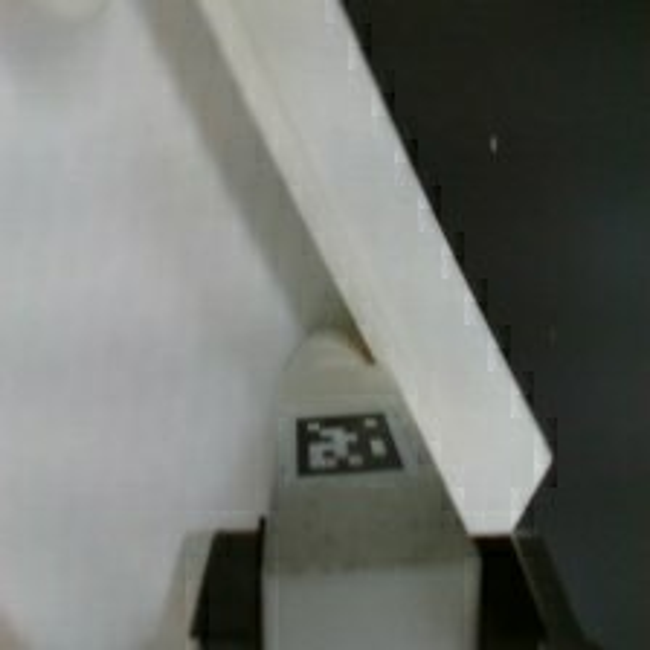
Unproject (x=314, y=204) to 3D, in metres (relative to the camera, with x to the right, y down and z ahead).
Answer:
(-0.004, -0.017, 0.121)

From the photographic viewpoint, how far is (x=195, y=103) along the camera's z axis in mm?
141

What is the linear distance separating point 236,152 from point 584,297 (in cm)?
12.1

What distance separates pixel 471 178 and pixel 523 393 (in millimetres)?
47

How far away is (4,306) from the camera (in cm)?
14.3

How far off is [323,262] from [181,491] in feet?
0.21

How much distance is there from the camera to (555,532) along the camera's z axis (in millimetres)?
167

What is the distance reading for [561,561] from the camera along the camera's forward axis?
16.8cm

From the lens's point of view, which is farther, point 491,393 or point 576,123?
point 576,123

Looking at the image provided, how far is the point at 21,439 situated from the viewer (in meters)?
0.15

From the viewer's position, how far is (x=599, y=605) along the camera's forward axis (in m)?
0.17

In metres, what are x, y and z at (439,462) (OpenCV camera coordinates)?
(0.031, 0.023, 0.131)

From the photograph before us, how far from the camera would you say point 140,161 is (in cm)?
14.2

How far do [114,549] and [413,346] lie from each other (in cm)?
10.6

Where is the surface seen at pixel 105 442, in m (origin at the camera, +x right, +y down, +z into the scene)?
(-0.073, 0.022, 0.149)

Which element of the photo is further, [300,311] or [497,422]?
[300,311]

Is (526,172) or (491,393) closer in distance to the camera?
(491,393)

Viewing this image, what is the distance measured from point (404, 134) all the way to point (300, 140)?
0.04 metres

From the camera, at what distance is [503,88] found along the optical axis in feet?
0.49

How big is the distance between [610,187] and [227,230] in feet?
0.42

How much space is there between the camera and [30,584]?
5.99 inches
